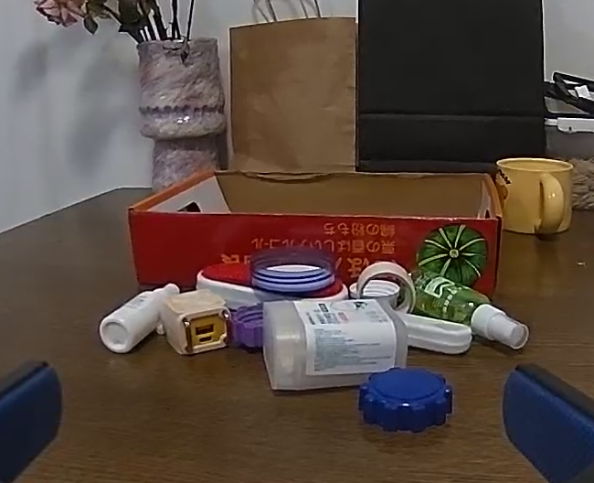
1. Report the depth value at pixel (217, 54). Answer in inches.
It's about 39.9 in away.
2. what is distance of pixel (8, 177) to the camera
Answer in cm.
Approximately 125.5 cm.
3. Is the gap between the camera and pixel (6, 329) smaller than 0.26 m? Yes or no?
no
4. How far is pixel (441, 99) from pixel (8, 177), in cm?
I'd say 85.0 cm.
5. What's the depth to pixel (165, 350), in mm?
486 mm or so.
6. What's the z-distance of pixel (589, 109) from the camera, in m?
Maybe 0.847 m.
